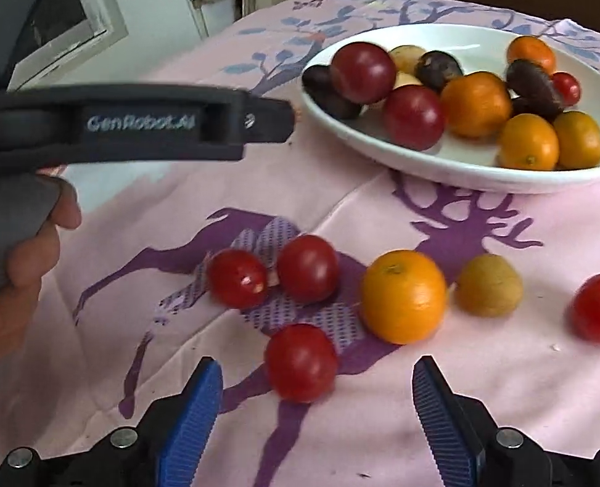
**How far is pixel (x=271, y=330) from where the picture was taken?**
Approx. 16.9 cm

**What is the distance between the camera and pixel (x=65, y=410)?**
Approx. 15.5 cm

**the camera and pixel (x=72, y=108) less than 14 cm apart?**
Yes

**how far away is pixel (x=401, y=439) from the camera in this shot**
Approx. 12.5 cm

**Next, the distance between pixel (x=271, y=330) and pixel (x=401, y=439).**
Approx. 7.5 cm

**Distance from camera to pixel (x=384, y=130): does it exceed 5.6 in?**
Yes

